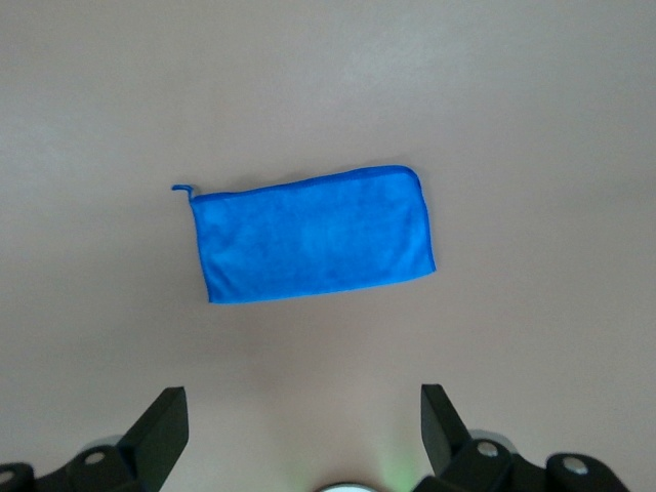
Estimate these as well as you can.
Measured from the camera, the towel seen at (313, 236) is 50.0 centimetres away.
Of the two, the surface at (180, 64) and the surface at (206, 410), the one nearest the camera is the surface at (180, 64).
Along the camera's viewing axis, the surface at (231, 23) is 42.7 centimetres out.
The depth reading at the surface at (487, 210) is 48.7 centimetres.
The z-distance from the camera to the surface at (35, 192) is 48.8 centimetres.
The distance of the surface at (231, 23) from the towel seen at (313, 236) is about 25.6 centimetres.
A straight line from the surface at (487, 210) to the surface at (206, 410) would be 48.5 centimetres long.
